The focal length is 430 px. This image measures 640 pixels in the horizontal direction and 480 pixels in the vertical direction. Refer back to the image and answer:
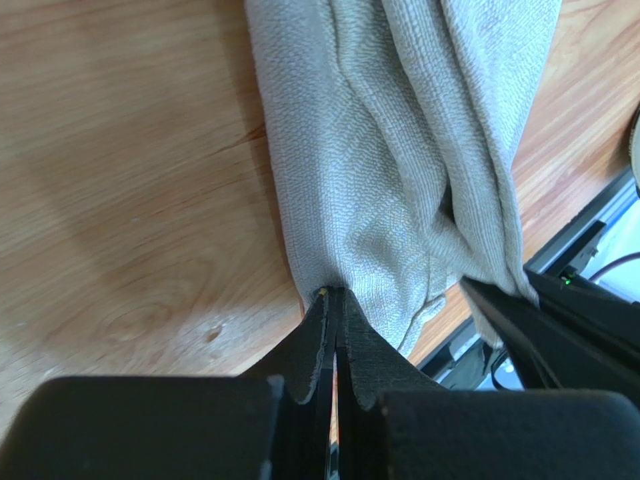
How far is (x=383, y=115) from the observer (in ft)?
0.377

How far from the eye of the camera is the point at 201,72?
3.38 inches

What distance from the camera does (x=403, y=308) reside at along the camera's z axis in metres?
0.176

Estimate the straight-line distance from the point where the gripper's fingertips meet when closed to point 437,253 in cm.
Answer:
4.4

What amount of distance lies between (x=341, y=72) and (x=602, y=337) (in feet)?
0.334

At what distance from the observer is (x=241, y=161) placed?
103 millimetres

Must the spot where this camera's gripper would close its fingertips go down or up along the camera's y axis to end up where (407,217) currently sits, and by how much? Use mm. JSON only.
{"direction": "up", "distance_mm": 28}

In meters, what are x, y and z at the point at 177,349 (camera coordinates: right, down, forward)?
(-0.039, 0.030, 0.121)

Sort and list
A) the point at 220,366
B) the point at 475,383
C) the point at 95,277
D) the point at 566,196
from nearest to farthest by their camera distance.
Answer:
the point at 95,277, the point at 220,366, the point at 566,196, the point at 475,383

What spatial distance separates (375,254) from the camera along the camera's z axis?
148 millimetres

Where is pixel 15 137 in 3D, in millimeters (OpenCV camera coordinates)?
(-49, -17, 71)

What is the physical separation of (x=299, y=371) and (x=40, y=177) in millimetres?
57

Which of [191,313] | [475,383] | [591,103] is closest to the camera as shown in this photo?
[191,313]

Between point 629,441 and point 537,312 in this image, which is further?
point 537,312

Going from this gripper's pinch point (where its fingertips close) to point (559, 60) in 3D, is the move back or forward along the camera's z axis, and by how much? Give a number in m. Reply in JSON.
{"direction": "forward", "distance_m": 0.039}

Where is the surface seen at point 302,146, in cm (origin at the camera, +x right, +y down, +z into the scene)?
(-0.4, -2.3, 10.6)

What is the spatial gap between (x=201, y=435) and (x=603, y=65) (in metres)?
0.277

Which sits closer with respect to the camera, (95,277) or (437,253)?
(95,277)

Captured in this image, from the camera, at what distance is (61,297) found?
9.0cm

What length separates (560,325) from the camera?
0.130 meters

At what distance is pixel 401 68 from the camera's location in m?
0.110

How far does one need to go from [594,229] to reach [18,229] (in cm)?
46.9

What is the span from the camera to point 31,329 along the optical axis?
0.090m

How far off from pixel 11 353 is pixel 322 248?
0.077m

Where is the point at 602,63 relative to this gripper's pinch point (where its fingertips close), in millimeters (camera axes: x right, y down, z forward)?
(147, -116, 77)

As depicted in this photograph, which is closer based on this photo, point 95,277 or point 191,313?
point 95,277
